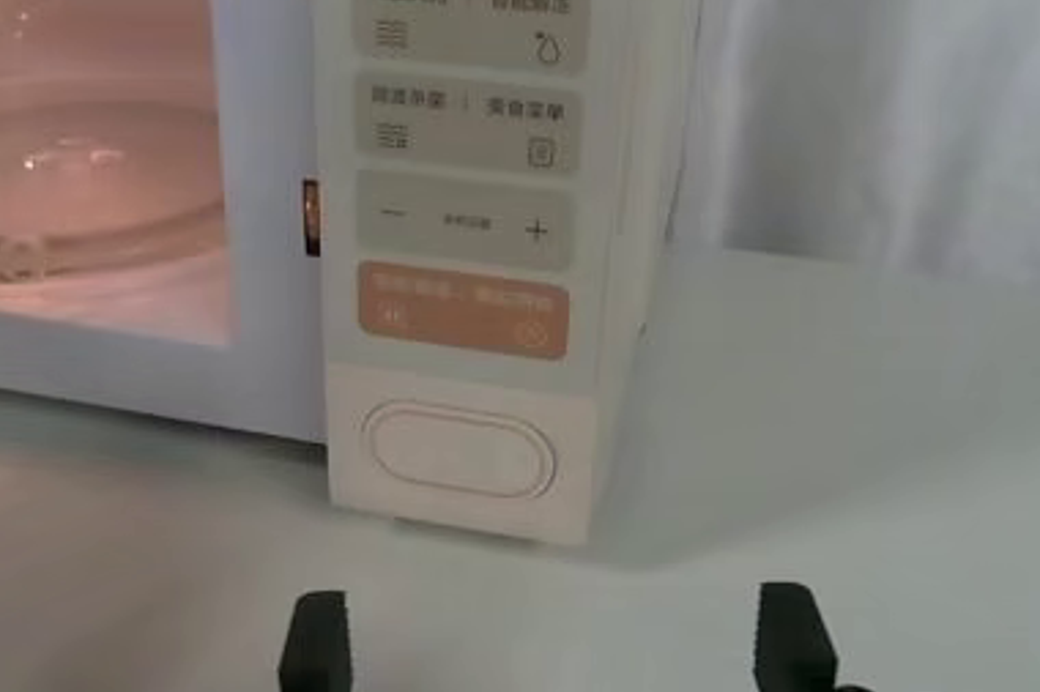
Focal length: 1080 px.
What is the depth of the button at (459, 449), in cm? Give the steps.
Actual size ≈ 5.6 cm
Endpoints: (366, 434), (555, 465)
Apparent size = √((555 − 366)² + (465 − 434)²) = 192 px
Distance = focal length × actual size ÷ apparent size = 1080 × 5.6 ÷ 192 = 31.5 cm
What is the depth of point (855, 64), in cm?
58.0
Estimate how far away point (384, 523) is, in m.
0.347
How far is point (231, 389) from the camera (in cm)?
35.7
